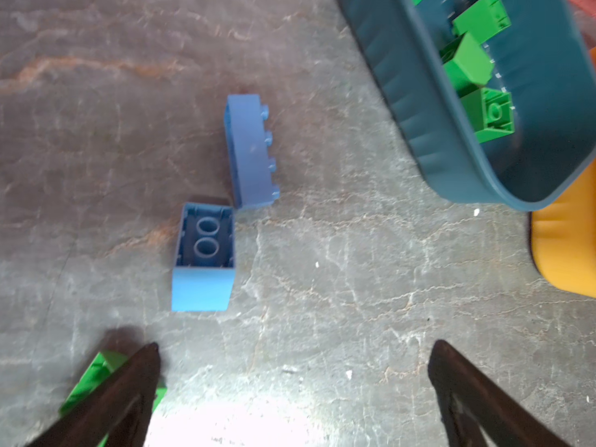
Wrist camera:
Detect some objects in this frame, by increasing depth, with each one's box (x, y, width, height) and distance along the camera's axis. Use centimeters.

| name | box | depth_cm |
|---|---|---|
| blue toy brick | [171, 202, 64, 109] | 14.3 |
| blue toy brick | [224, 95, 56, 114] | 16.3 |
| green toy brick | [461, 87, 53, 56] | 21.7 |
| green toy brick | [440, 33, 54, 63] | 22.3 |

